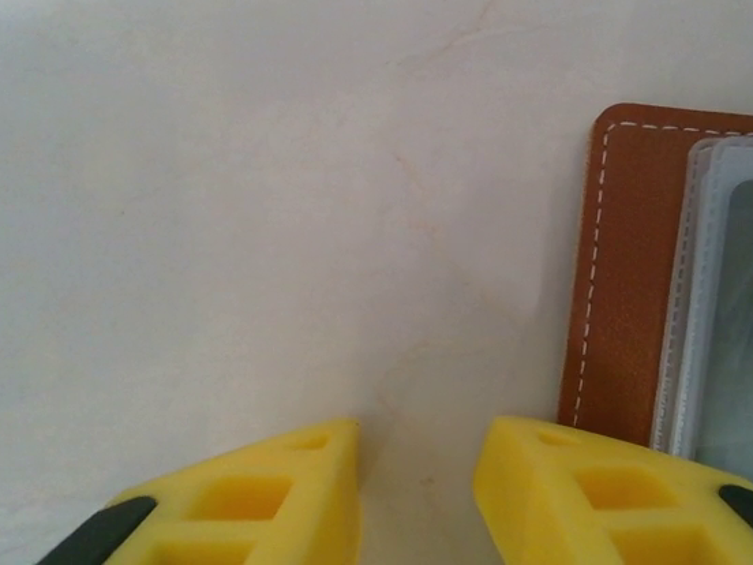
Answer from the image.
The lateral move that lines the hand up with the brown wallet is 0.03 m to the right.
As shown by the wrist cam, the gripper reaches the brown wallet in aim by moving up.
